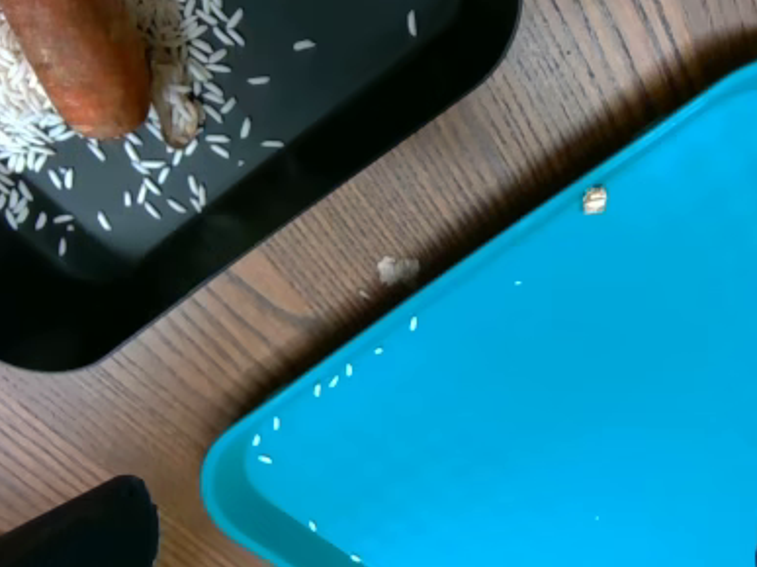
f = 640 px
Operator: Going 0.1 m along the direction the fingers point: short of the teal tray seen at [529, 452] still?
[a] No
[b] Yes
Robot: [b] Yes
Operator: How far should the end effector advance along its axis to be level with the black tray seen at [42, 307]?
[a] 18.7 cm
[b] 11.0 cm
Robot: [b] 11.0 cm
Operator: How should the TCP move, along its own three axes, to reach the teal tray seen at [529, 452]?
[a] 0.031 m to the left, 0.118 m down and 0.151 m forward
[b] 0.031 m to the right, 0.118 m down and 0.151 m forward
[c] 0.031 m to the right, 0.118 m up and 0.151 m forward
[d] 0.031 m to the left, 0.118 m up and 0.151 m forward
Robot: [b] 0.031 m to the right, 0.118 m down and 0.151 m forward
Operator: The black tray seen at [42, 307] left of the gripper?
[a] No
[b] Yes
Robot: [b] Yes
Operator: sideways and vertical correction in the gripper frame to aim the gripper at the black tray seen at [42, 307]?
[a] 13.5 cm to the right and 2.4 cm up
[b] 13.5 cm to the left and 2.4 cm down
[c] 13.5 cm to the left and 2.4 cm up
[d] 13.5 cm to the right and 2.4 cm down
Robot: [b] 13.5 cm to the left and 2.4 cm down
